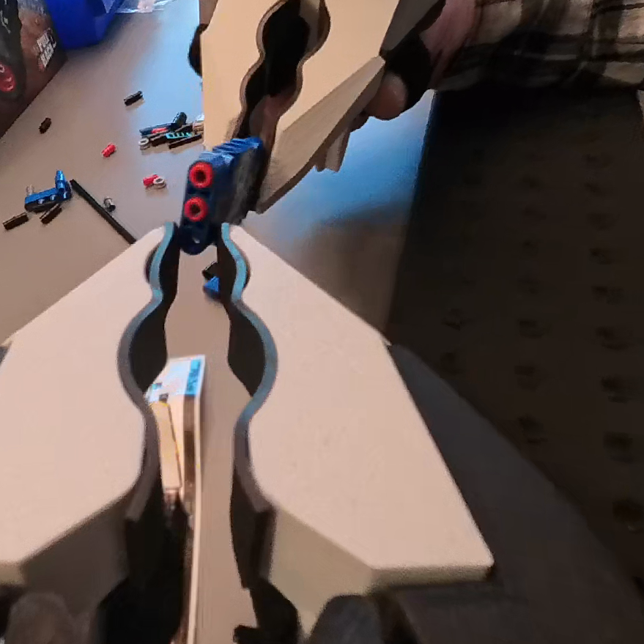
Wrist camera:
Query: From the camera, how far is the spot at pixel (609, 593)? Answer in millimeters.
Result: 70
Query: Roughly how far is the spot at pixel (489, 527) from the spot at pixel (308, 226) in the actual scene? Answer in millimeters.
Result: 249
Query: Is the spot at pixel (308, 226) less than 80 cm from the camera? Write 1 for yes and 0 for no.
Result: 1
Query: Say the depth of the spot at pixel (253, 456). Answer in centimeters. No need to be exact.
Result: 8
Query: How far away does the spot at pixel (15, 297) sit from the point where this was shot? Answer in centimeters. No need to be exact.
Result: 29
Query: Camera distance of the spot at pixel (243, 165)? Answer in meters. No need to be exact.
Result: 0.16
